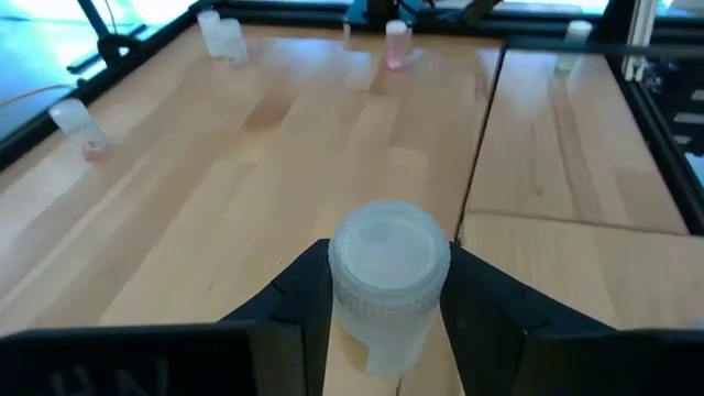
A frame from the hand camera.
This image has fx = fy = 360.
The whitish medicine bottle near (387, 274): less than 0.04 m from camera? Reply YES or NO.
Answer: NO
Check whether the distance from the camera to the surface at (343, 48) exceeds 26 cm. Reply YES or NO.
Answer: YES
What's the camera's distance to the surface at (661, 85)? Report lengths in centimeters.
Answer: 56.4 cm
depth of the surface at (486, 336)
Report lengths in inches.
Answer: 2.9 in
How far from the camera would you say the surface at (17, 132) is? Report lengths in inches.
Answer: 16.9 in
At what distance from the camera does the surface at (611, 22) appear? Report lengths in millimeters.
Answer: 527 mm
